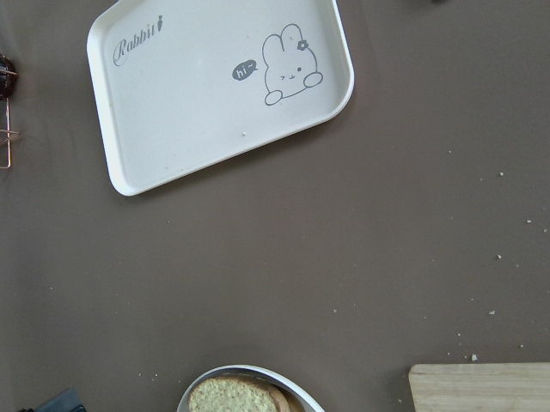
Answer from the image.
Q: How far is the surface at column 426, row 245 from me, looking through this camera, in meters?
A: 0.305m or so.
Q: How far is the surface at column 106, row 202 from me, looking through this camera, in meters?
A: 0.494m or so.
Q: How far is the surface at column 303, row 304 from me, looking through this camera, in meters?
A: 0.359m or so.
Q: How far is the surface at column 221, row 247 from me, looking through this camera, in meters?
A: 0.405m or so.
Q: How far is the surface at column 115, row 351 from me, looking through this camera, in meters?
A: 0.493m or so.
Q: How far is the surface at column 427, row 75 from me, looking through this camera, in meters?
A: 0.302m or so.
